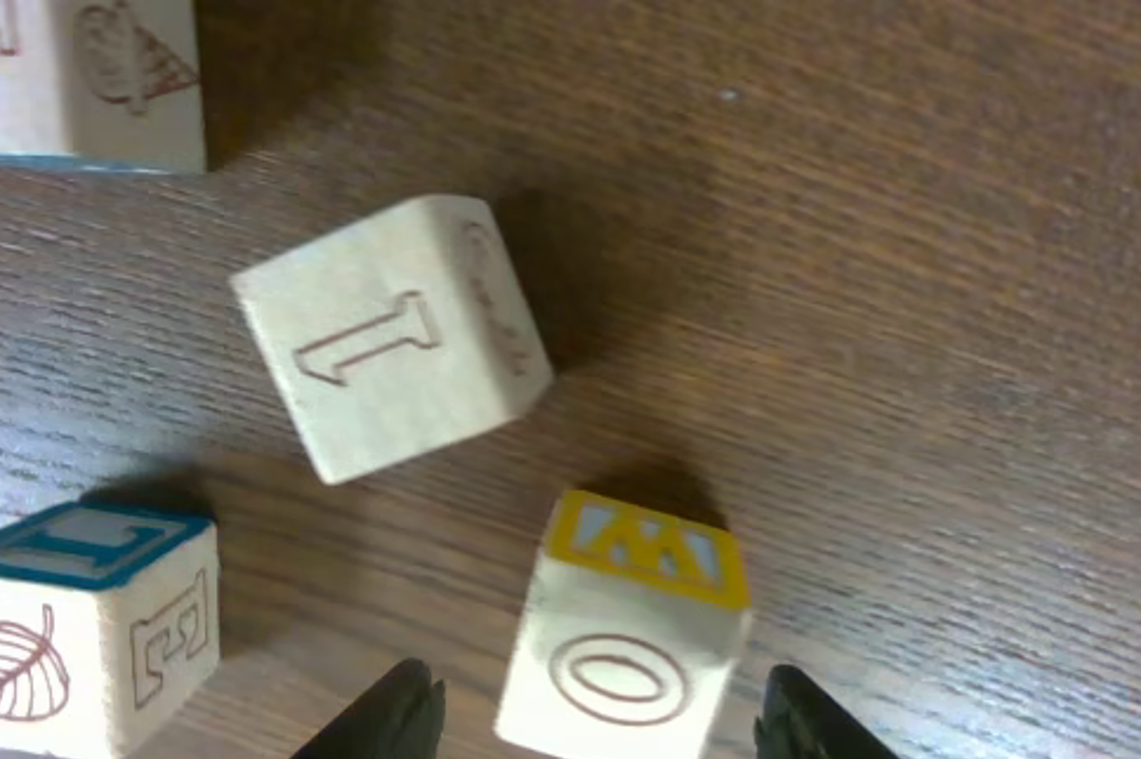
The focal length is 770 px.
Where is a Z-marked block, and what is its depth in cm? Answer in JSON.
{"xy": [74, 599], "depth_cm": 11.1}
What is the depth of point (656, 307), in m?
0.123
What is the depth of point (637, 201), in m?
0.120
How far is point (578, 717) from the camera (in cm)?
10.8
